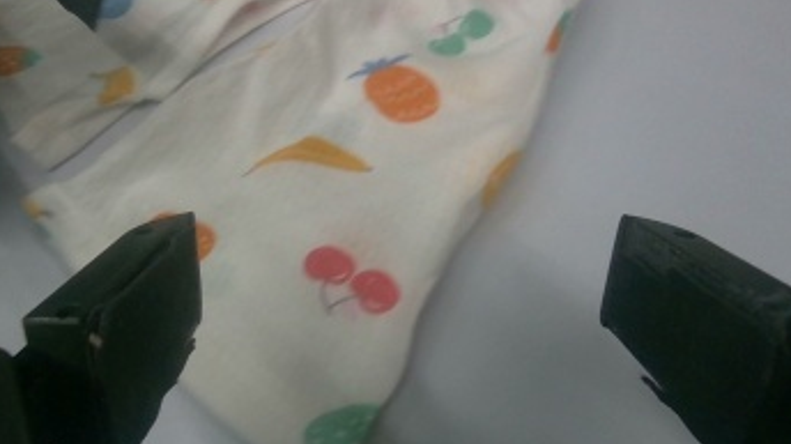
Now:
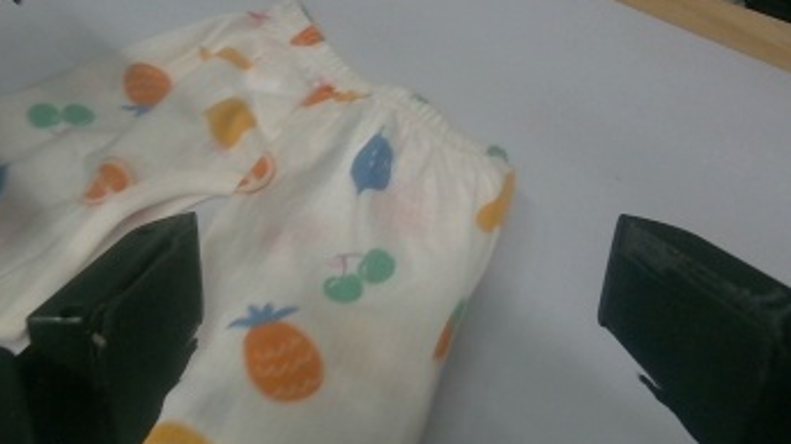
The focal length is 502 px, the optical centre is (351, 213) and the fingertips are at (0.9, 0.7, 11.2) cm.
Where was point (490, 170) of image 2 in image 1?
out of view
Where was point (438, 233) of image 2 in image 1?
[530, 0]
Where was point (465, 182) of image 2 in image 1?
out of view
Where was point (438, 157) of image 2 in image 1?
out of view
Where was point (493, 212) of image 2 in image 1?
out of view
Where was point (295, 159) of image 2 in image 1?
out of view
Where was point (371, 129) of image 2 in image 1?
out of view
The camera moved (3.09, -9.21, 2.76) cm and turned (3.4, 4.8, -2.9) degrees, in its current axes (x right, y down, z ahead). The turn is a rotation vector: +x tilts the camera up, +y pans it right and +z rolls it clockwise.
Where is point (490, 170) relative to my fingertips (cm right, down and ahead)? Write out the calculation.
In image 1: out of view, so can't triangulate
Estimated depth ≈ 23.4 cm
Right of the camera = (x - centre x) · depth / focal length = (490 - 351) · 23.4 / 502 = 6.5 cm
Down from the camera = (y - centre y) · depth / focal length = (170 - 213) · 23.4 / 502 = -2.0 cm
Offset = (right, down, depth) - fingertips = (6.5, -2.0, 23.4) - (0.9, 0.7, 11.2) = (5.6, -2.7, 12.2) cm
Between the fingers? no
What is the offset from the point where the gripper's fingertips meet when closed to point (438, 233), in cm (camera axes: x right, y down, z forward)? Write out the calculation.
In image 1: (530, 0)
Lens distortion: small
Corrected for the turn = (530, 0) rotated by (-3.4, -4.8, 2.9) degrees = (490, 47)
Shift in y = 47 - 233 = -186 px
Pixels from centre = 47 - 213 = -166 px
Depth = (focal length · move down - pixels from centre · move ahead) / shift = (502 · (-9.21) - (-166) · 2.76) / (-186) = (-4623.42 - (-458.16)) / (-186) = -4165.26 / (-186) = 22.4 cm
Right of the camera = (x - centre x) · depth / focal length = (438 - 351) · 22.4 / 502 = 3.9 cm
Down from the camera = (y - centre y) · depth / focal length = (233 - 213) · 22.4 / 502 = 0.9 cm
Offset = (right, down, depth) - fingertips = (3.9, 0.9, 22.4) - (0.9, 0.7, 11.2) = (3.0, 0.2, 11.2) cm
Between the fingers? no
